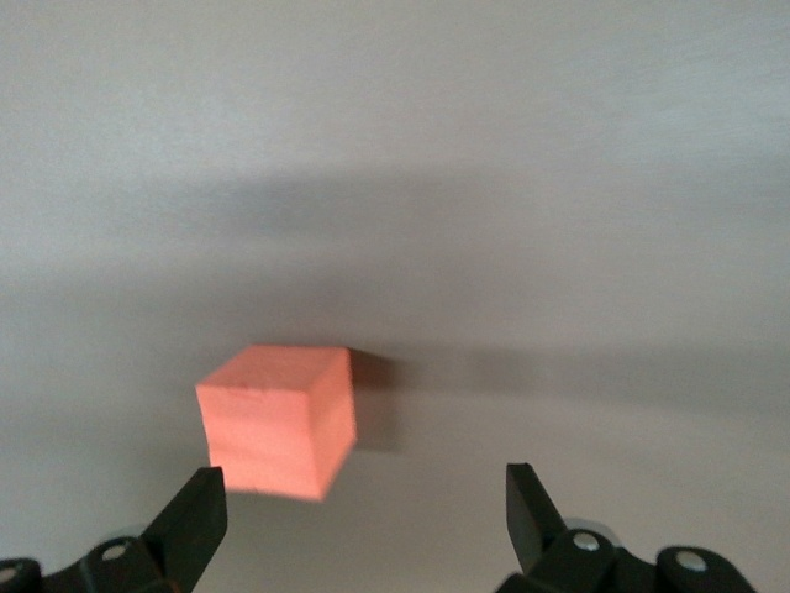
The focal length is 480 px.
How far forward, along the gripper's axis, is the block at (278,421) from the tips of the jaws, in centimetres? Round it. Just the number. 5
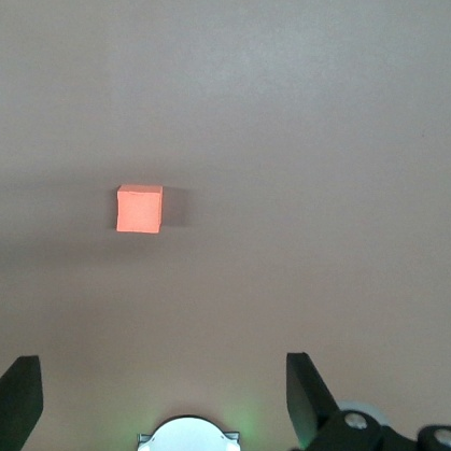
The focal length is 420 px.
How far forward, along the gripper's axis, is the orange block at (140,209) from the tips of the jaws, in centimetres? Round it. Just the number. 44
